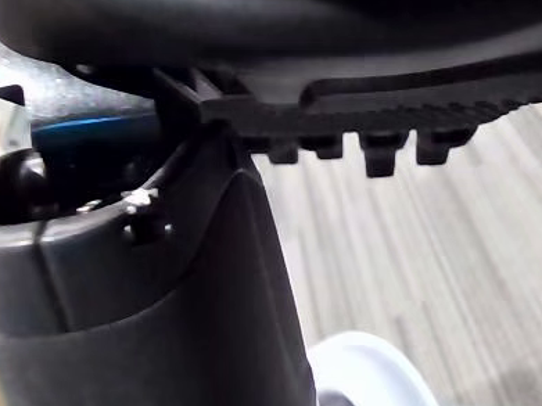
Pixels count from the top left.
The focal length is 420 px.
Depth reading at the point at (247, 137)? [centimetres] Round it. Digits only.
8
the depth at the point at (429, 75)? [centimetres] Round it. Digits only.
6
Where along the depth axis is the point at (294, 86), counting from the camera? [centimetres] Round it. Digits only.
6
Along the viewing direction, how far away is the point at (474, 79)? [centimetres] Round it. Digits only.
6
how far away is the point at (429, 75) from the point at (135, 334)
[centimetres] Round it. Digits only.
5
How far is the point at (537, 87) from where the picture was taken? [centimetres] Round it. Digits only.
6
i need the depth for the point at (135, 334)
[centimetres] Round it. Digits only.
5
